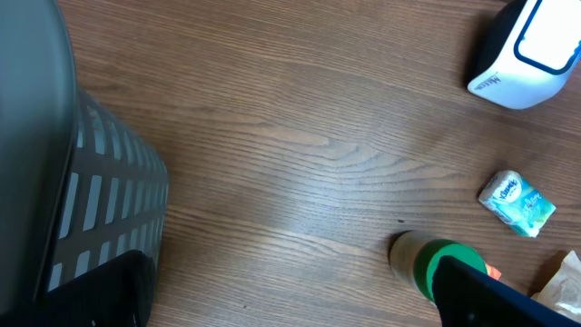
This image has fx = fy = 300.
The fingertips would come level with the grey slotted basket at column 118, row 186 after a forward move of 8.4 cm.
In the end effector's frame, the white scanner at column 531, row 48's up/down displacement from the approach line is 4.4 cm up.
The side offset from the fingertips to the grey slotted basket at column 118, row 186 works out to 10.5 cm left.
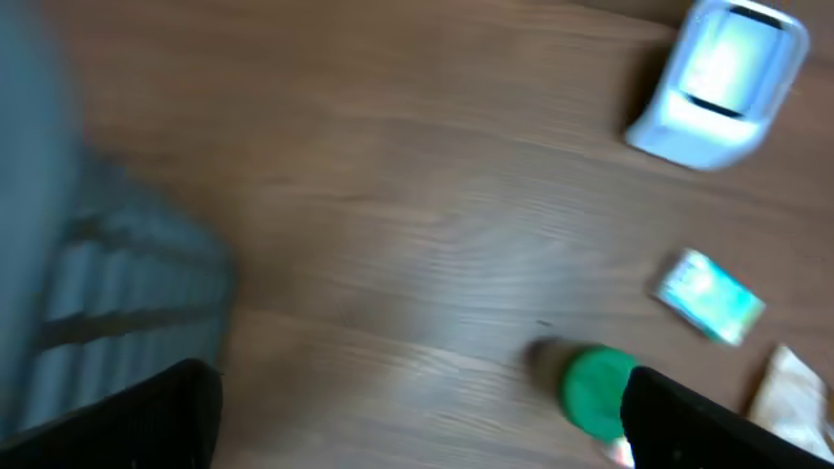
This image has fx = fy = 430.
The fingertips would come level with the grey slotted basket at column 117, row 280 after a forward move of 8.5 cm.
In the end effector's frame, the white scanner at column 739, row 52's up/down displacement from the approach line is 5.5 cm up.
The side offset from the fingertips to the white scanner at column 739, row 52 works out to 27.3 cm right.
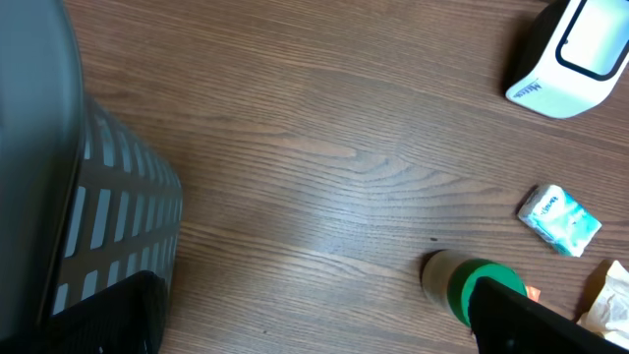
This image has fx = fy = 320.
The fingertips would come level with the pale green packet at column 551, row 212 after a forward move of 23.8 cm.
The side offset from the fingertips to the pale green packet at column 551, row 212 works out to 27.1 cm right.
